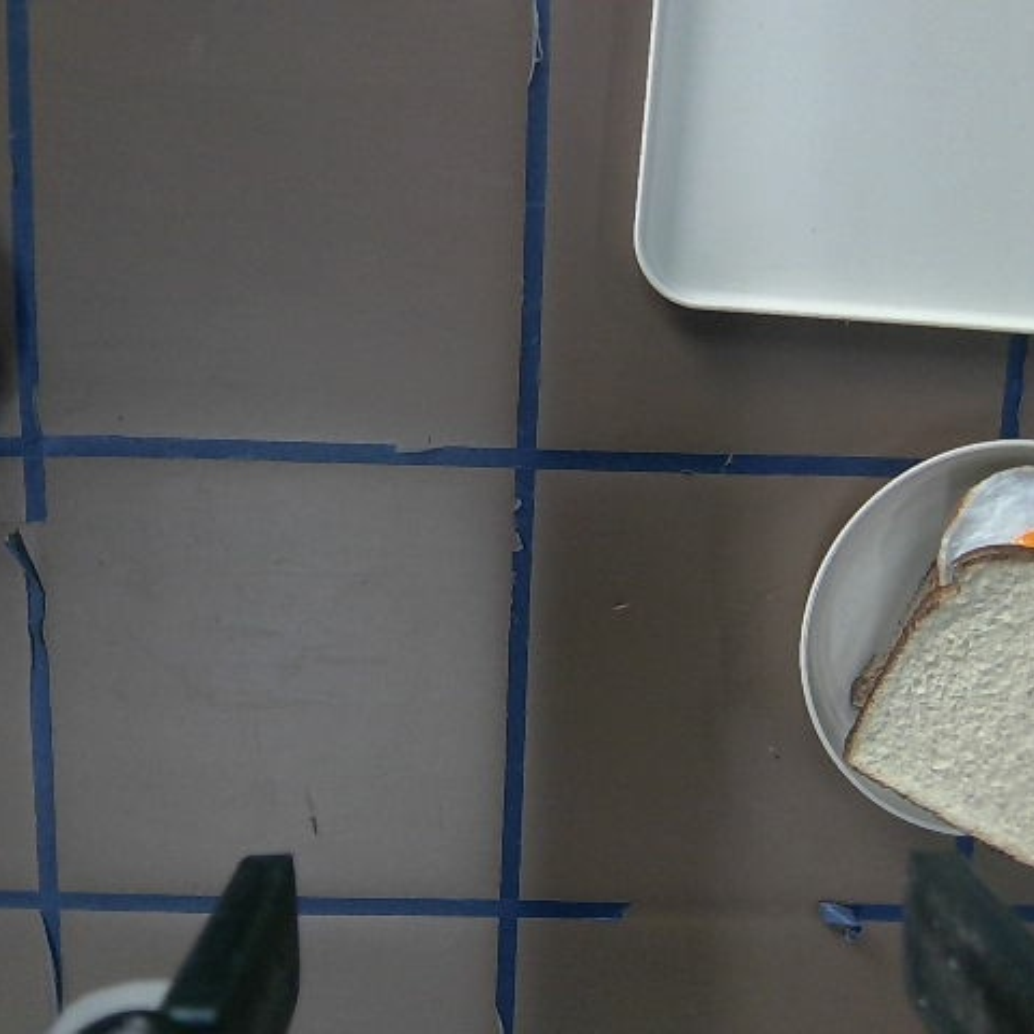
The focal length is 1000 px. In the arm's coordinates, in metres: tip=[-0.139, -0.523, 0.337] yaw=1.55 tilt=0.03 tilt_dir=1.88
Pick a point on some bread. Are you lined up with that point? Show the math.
Bread: pixel (1013, 679)
Going straight down, the gripper lands at: (522, 567)
Error right in the image ≈ 0.229 m
Error up in the image ≈ -0.055 m
Image right, in the arm's axes = (cos(yaw), sin(yaw)) = (cos(1.55), sin(1.55)) = (0.021, 1.000)
Image up, in the arm's axes = (-sin(yaw), cos(yaw)) = (-1.000, 0.021)
Move = error right · image right + error up · image up = 0.229 · (0.021, 1.000) + (-0.055) · (-1.000, 0.021) = (0.060, 0.228) m
New position = tip + move = (-0.139, -0.523) + (0.060, 0.228) = (-0.079, -0.295) m
Length of the move = √(0.060² + 0.228²) = 0.236 m
Lined up (within 0.02 m)? 0.236 ≥ 0.02, so no
